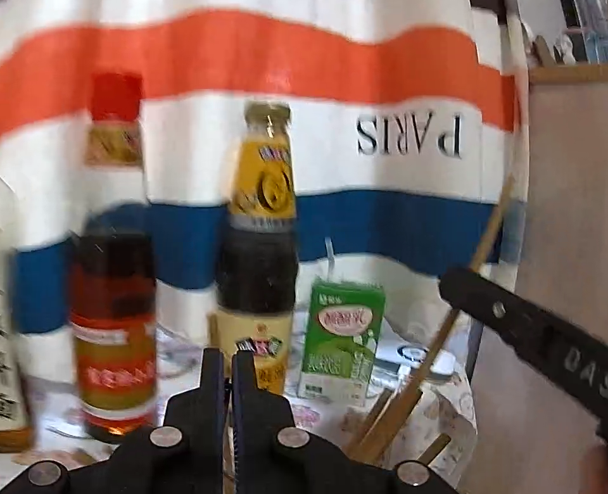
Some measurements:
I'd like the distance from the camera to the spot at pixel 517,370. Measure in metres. 0.375 metres.
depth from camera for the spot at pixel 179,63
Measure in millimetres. 243 millimetres.
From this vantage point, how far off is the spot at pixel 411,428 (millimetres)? 368 millimetres.
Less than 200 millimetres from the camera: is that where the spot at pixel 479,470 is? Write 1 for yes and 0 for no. 0
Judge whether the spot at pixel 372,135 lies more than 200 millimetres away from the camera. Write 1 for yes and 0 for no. 1
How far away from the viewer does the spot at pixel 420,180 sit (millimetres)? 305 millimetres.
